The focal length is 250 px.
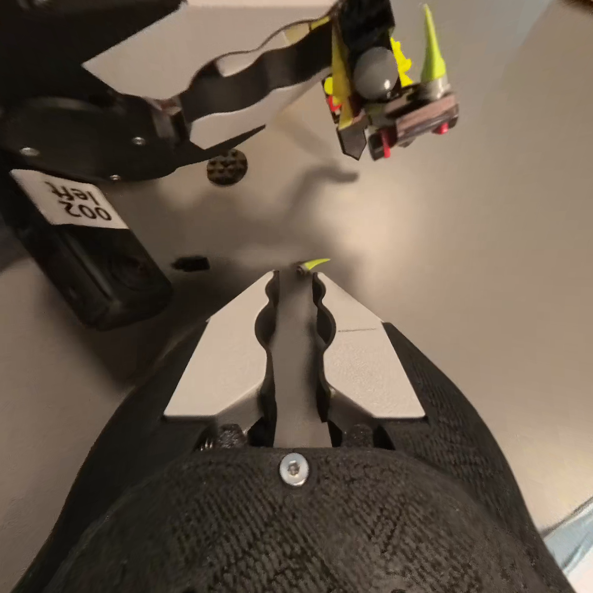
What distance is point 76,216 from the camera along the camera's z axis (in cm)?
12.0

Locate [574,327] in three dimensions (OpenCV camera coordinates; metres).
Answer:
(0.147, 0.016, 0.132)

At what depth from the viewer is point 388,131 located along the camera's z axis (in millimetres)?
76

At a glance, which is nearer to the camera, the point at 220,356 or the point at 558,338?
the point at 220,356

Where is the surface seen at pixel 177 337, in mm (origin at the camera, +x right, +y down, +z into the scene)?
(-75, 26, 156)

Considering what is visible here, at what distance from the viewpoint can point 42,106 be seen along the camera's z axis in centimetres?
8.6

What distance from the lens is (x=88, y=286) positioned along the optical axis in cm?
10.9

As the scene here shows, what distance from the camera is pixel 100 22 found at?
6.9 centimetres

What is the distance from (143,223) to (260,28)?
0.494 feet

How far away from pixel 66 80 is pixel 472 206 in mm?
206

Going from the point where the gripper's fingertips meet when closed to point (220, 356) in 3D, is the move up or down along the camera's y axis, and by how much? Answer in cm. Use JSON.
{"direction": "down", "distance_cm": 3.3}

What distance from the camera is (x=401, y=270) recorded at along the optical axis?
0.153 metres

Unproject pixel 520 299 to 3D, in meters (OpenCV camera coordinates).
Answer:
(0.126, 0.001, 0.140)

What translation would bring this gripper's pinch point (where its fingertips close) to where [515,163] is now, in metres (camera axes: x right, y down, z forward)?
(0.146, -0.075, 0.012)

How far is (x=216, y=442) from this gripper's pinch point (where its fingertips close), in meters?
0.105

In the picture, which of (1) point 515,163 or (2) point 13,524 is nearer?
(2) point 13,524

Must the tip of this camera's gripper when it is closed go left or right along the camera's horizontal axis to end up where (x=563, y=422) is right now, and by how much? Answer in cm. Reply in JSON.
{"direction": "right", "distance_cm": 12.9}

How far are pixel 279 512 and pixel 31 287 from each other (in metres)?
0.237

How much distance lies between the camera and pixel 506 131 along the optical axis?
0.174m

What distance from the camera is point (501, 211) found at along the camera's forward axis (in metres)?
0.157

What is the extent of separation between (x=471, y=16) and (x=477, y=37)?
1.08 inches

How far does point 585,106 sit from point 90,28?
283 mm

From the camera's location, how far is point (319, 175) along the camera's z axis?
18.1 cm

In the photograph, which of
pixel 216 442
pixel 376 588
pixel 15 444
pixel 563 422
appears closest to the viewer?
pixel 376 588

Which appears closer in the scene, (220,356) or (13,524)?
(220,356)

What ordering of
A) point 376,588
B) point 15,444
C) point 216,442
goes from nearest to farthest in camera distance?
point 376,588 → point 216,442 → point 15,444

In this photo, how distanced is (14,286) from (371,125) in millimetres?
257
